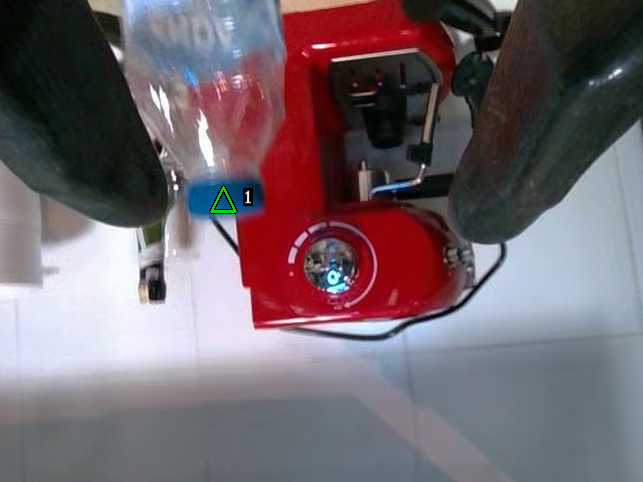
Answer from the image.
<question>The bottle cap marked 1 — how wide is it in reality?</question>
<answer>1.5 centimetres</answer>
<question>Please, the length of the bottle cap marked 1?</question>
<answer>2.9 centimetres</answer>
